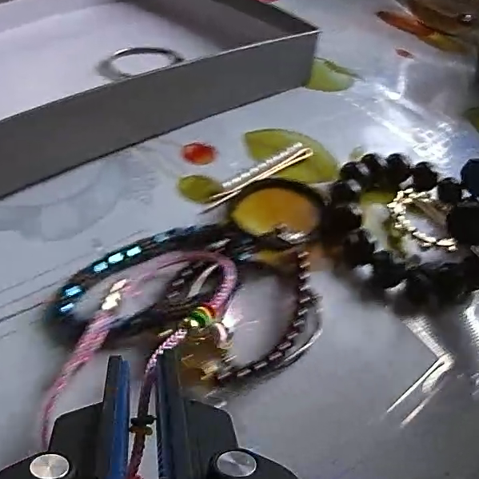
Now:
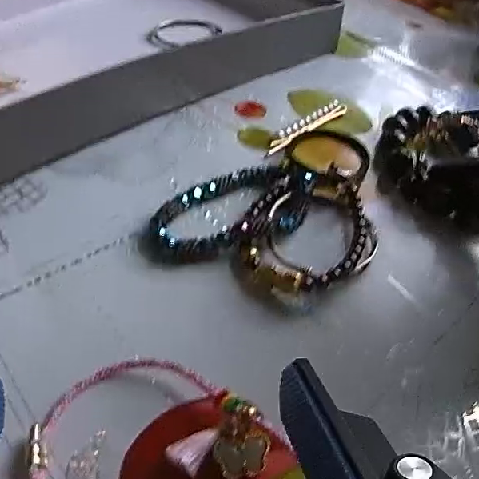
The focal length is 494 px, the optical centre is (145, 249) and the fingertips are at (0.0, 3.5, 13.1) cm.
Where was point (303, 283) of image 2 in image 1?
[217, 377]
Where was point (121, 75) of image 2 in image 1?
[60, 112]
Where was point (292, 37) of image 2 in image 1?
[256, 69]
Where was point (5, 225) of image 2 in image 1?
out of view
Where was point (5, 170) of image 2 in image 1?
out of view
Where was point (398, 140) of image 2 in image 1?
[350, 192]
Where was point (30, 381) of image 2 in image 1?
out of view
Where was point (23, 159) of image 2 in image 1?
out of view
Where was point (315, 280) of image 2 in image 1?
[233, 373]
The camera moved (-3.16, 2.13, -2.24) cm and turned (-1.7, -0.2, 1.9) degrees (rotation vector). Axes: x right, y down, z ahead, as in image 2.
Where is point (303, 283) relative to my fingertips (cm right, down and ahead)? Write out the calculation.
Same point in image 1: (217, 377)
Lens distortion: small
With the camera's turn undone = (217, 377) rotated by (1.7, 0.2, -1.9) degrees = (222, 359)
Disparity in x = 222 - 303 = -81 px
Pixels from centre = 222 - 145 = 77 px
Depth = (focal length × move right - pixels from centre × move ahead) / disparity = (494 × (-3.16) - 77 × (-2.24)) / (-81) = (-1561.04 - (-172.48)) / (-81) = -1388.56 / (-81) = 17.1 cm
Right of the camera ≈ 5.7 cm
Down from the camera ≈ 1.2 cm
From the fingertips = (right, down, depth) - fingertips = (5.7, 1.2, 17.1) - (0.0, 3.5, 13.1) = (5.7, -2.3, 4.0) cm
Would the fingertips close on that exact spot? no
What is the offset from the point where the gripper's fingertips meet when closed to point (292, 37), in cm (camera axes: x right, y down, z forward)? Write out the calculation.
Same point in image 1: (256, 69)
Lens distortion: too large to triangulate
Depth ≈ 26.9 cm
Right of the camera ≈ 8.9 cm
Down from the camera ≈ -12.8 cm
From the fingertips = (right, down, depth) - fingertips = (8.9, -12.8, 26.9) - (0.0, 3.5, 13.1) = (8.9, -16.3, 13.8) cm
Would the fingertips close on that exact spot? no
